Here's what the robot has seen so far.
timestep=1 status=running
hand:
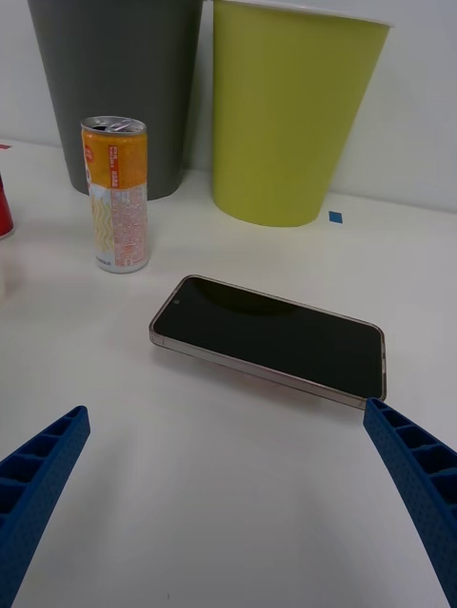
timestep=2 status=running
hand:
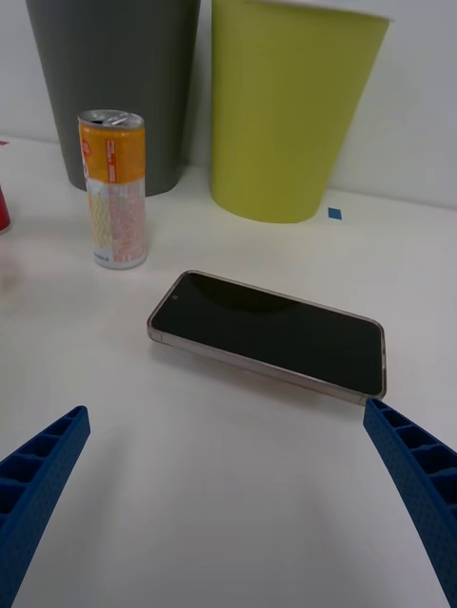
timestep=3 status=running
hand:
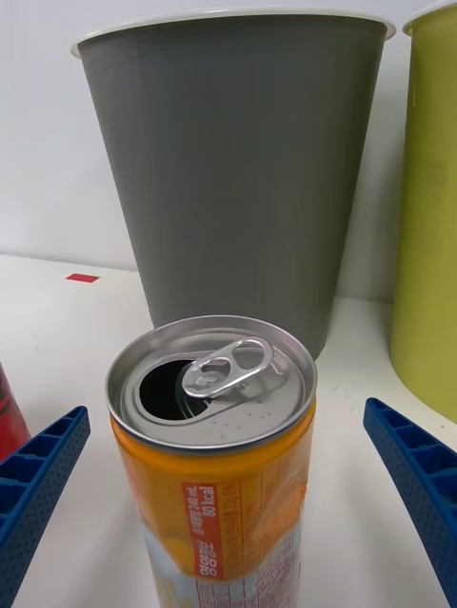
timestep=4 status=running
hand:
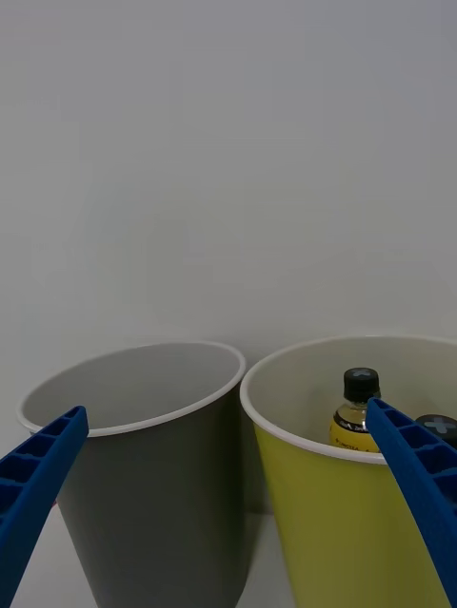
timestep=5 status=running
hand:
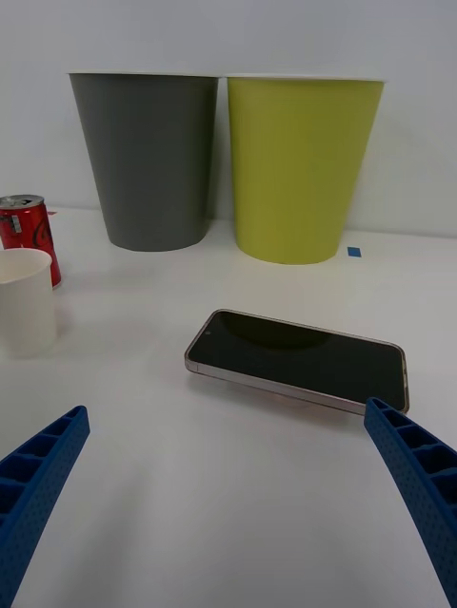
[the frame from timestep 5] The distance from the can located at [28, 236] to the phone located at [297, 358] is 312mm.
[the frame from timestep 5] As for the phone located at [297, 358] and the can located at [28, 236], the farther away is the can.
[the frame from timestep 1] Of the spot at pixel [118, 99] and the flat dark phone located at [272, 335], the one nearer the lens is the flat dark phone located at [272, 335].
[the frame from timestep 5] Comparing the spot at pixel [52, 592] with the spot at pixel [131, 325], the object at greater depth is the spot at pixel [131, 325].
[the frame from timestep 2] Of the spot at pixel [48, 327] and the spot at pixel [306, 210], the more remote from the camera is the spot at pixel [306, 210].
